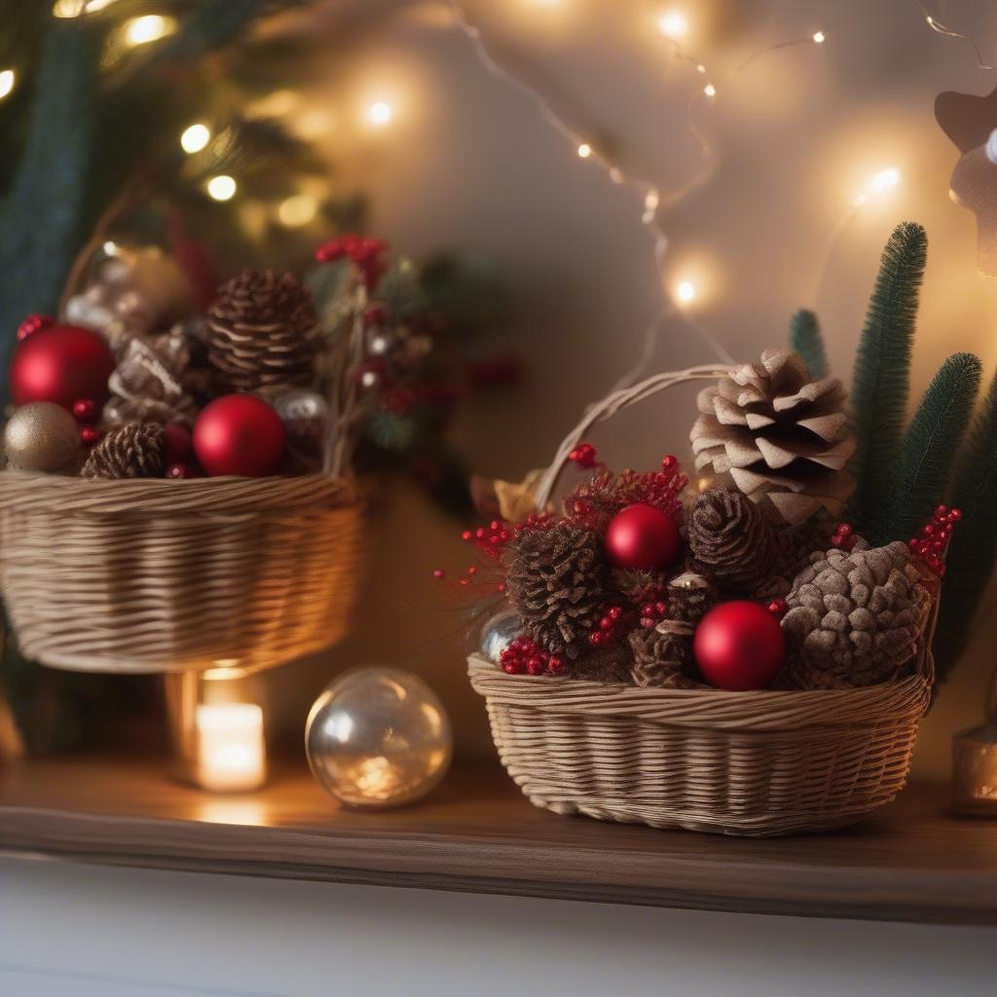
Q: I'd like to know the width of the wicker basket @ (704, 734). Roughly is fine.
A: 23 centimetres
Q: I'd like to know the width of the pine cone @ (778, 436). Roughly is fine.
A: 9 centimetres
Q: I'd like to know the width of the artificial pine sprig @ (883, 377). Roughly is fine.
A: 3 centimetres
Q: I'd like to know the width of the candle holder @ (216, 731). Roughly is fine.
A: 6 centimetres
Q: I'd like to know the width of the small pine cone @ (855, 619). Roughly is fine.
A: 7 centimetres
